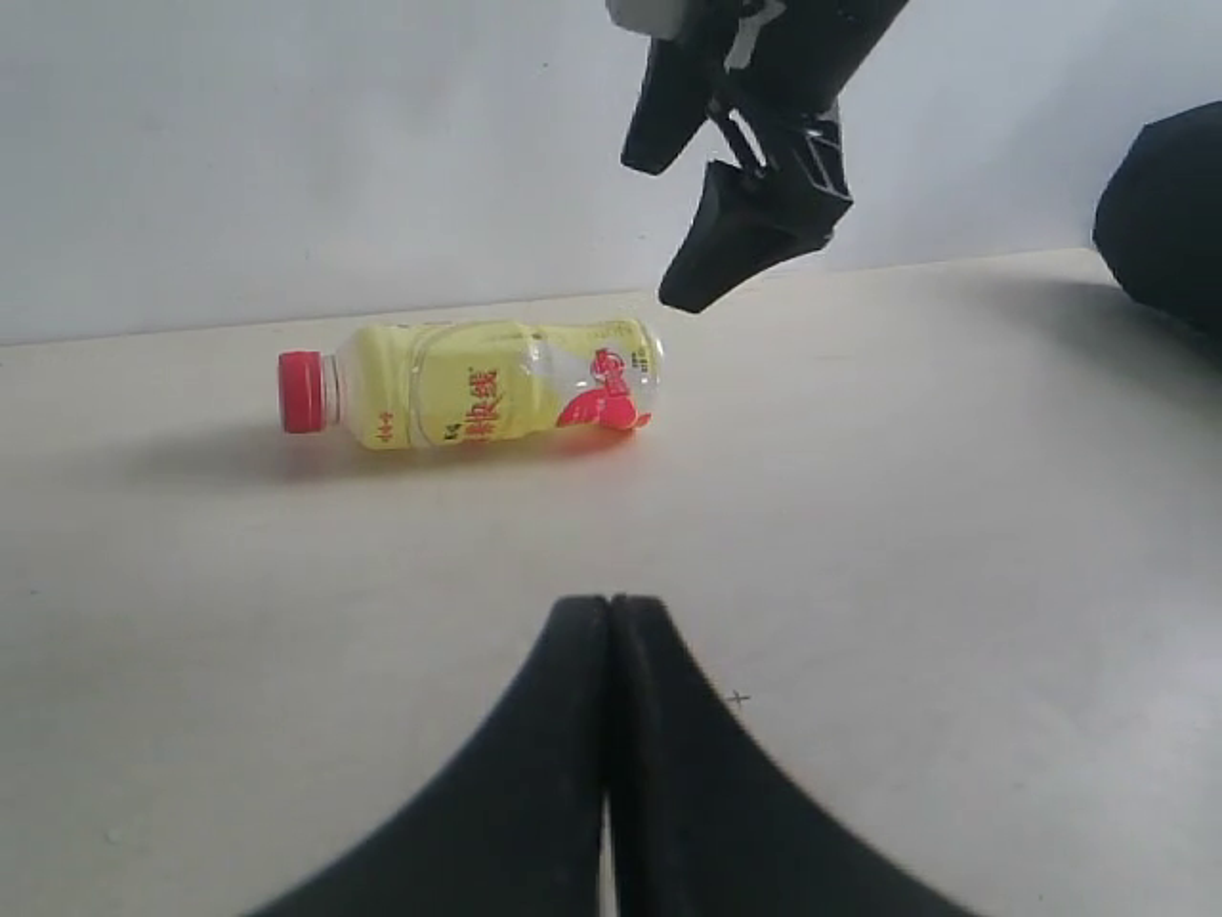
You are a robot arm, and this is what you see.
To fit around the bottle at [409, 386], the fingers should spread 62 mm.
Taking its longest dimension, the bottle at [409, 386] measures about 191 mm.
